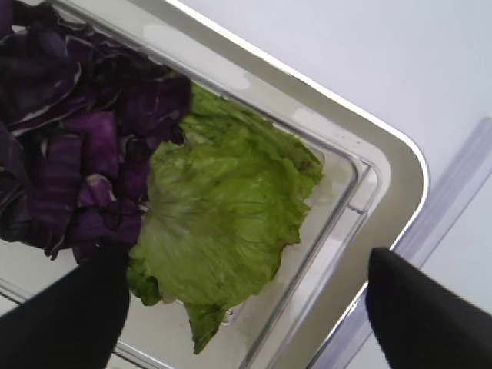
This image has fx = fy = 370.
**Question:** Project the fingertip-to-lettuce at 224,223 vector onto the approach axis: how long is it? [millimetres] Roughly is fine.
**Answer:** around 62 mm

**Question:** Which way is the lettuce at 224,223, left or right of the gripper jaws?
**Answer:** left

